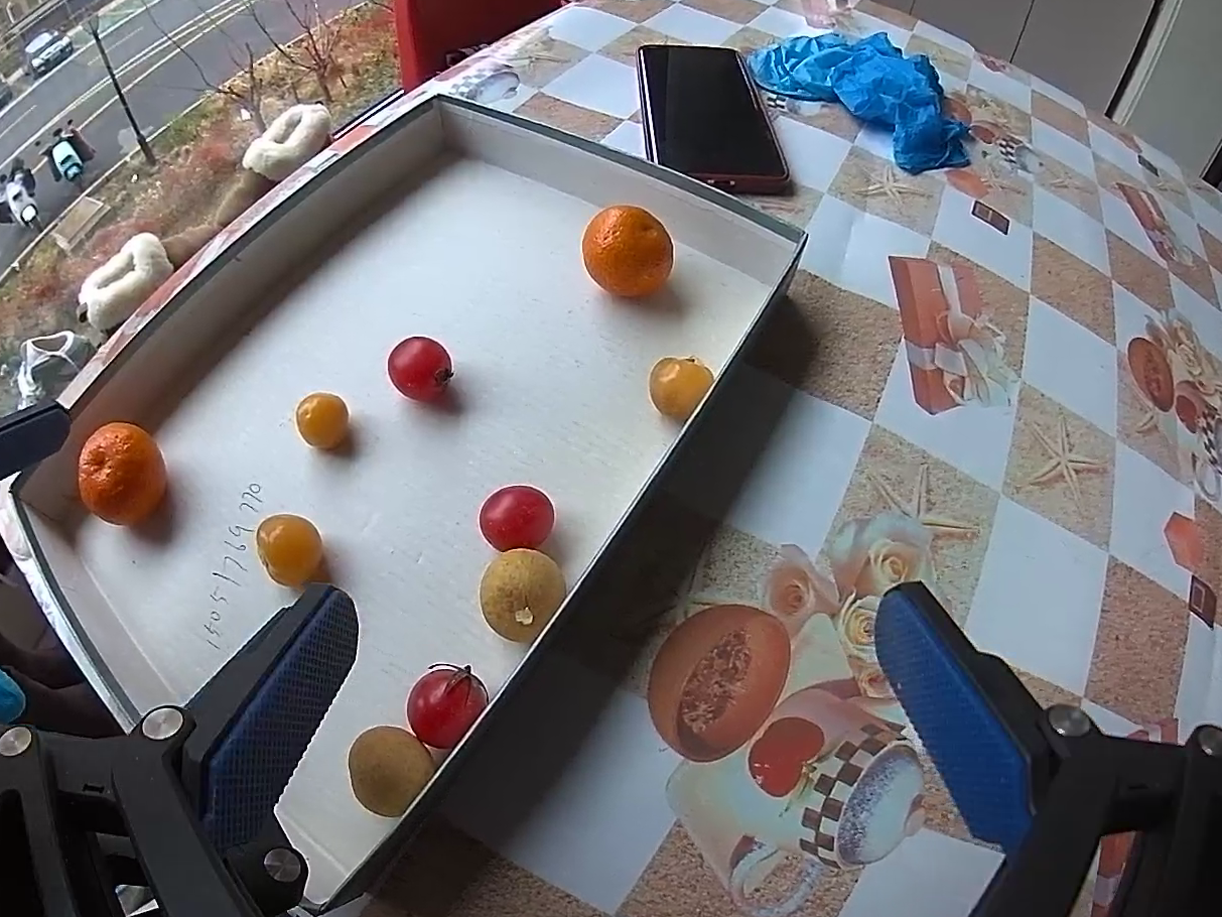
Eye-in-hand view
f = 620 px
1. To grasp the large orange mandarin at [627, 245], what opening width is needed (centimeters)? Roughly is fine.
4
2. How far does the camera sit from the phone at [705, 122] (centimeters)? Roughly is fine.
33
